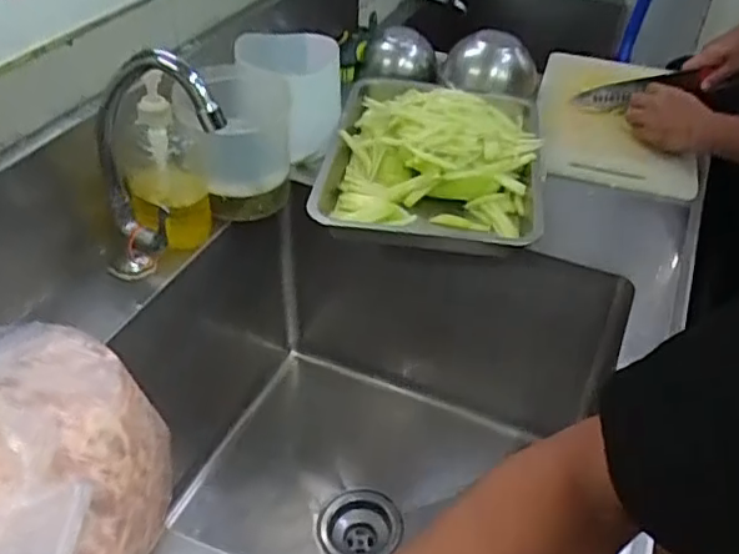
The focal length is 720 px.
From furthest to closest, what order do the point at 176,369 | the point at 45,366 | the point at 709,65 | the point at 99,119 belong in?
the point at 176,369 > the point at 709,65 > the point at 99,119 > the point at 45,366

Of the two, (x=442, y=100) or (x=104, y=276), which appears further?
(x=442, y=100)

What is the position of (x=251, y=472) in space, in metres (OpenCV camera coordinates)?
(-0.186, 0.310, 1.151)

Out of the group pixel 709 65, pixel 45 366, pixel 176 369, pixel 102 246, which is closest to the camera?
pixel 45 366

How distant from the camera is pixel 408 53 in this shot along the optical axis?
1.199 m

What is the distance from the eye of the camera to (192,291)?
3.855 ft

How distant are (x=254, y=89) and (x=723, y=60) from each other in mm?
693

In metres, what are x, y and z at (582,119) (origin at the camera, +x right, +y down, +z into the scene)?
(0.318, -0.236, 1.053)

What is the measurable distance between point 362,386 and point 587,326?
1.329 feet

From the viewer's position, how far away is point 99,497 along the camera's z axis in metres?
0.545

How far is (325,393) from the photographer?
45.71 inches

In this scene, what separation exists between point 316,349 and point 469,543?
3.008 ft

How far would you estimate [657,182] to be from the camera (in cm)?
100.1

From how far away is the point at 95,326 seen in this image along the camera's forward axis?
2.868ft

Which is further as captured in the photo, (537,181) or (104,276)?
(537,181)

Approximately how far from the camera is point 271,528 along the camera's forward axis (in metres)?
1.148

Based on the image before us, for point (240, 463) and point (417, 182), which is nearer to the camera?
point (417, 182)

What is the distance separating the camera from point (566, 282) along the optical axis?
0.879 m

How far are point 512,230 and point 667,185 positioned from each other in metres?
0.257

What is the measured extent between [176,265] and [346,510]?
0.431m

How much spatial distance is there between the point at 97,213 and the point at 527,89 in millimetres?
653

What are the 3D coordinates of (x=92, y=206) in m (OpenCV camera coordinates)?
(-0.307, -0.079, 0.821)

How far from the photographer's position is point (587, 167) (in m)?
1.025
